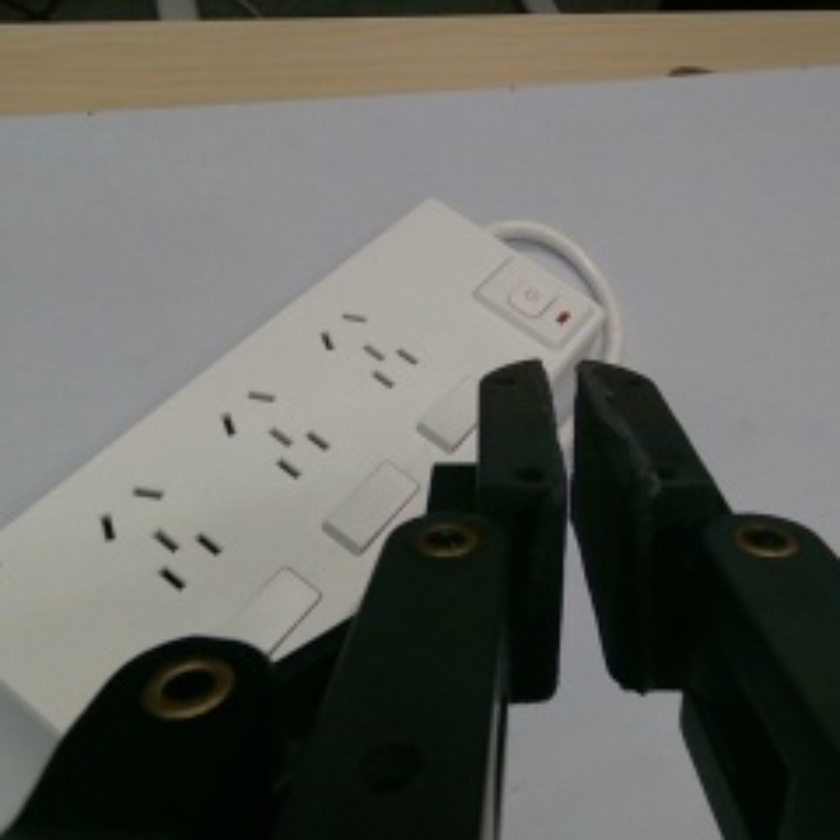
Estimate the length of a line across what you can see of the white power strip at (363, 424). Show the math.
Real size ≈ 21.1 cm
Endpoints: (16, 695), (558, 274)
Apparent size = √((558 − 16)² + (695 − 274)²) = 686 px
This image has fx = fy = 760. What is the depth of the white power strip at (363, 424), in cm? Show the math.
Depth = focal length × real size ÷ apparent size = 760 × 21.1 ÷ 686 = 23.4 cm
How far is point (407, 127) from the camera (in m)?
0.36
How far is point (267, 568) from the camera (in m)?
0.21
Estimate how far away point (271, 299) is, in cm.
28.7
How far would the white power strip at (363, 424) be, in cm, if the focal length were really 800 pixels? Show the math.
Depth = focal length × real size ÷ apparent size = 800 × 21.1 ÷ 686 = 24.6 cm
